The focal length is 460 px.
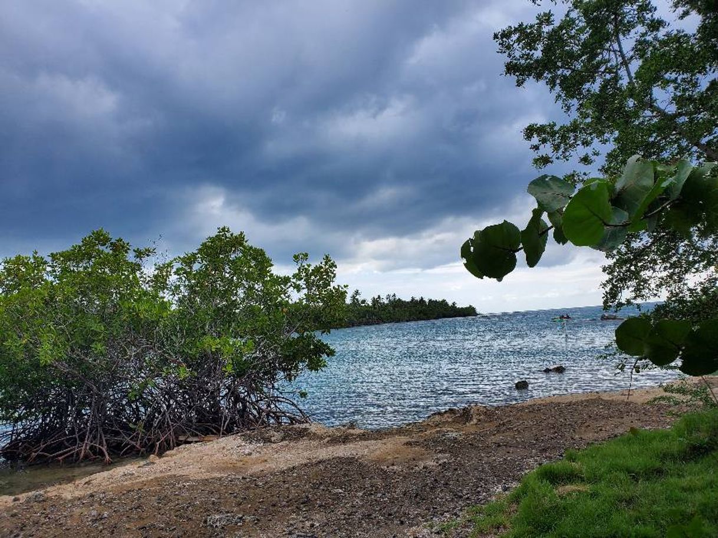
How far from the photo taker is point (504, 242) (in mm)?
1077

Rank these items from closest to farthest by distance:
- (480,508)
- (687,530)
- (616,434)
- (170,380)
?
(687,530) → (480,508) → (616,434) → (170,380)

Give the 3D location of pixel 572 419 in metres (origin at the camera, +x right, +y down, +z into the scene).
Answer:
(6.21, 4.38, 13.52)

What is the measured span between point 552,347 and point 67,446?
47941 millimetres

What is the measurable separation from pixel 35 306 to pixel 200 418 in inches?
263

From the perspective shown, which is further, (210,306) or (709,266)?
(210,306)

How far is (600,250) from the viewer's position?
3.05ft

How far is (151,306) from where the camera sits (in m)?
13.5

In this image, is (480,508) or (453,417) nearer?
(480,508)

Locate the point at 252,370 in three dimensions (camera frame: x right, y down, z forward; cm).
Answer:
(-401, 384, 1745)

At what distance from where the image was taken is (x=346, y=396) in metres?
27.4

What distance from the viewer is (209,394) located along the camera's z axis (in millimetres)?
17047

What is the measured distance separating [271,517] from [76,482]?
6459mm

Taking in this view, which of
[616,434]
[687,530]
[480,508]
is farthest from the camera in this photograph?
[616,434]

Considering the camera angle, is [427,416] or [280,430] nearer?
[280,430]

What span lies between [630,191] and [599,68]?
1537cm

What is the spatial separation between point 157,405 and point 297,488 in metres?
9.84

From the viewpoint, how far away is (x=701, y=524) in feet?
3.12

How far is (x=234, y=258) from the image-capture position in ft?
56.5

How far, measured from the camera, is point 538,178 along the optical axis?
1.16 m

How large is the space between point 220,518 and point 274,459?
4.21m

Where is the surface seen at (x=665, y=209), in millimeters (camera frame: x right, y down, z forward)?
(695, -135, 1050)

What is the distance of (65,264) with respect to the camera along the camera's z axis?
1594cm
